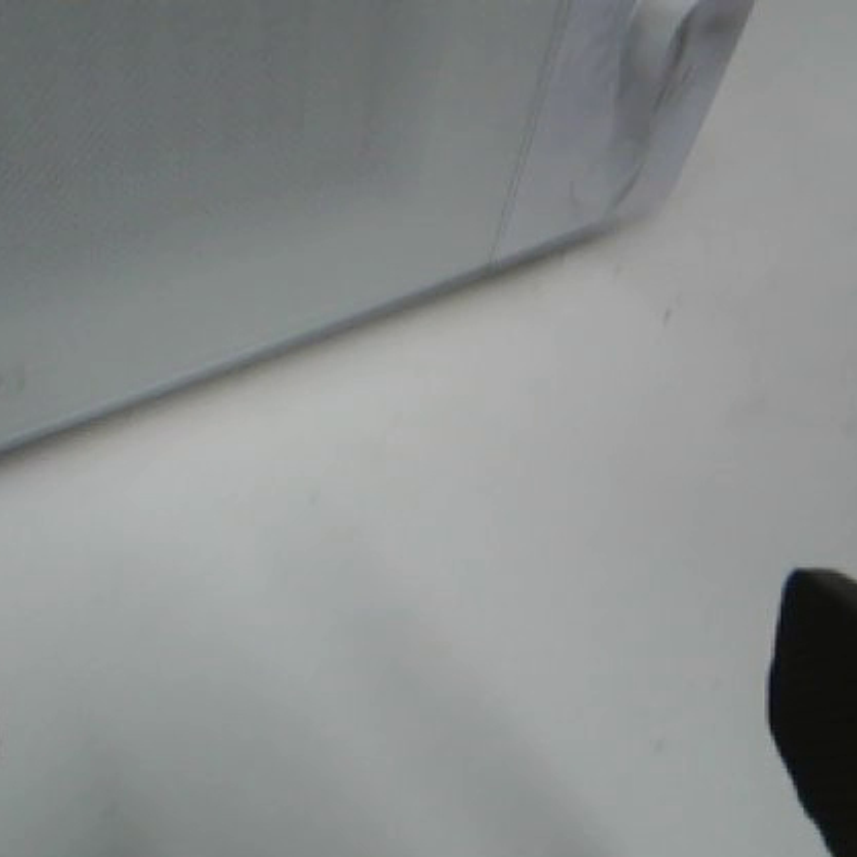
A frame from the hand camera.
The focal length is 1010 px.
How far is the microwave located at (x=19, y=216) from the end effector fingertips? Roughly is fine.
approximately 0.14 metres
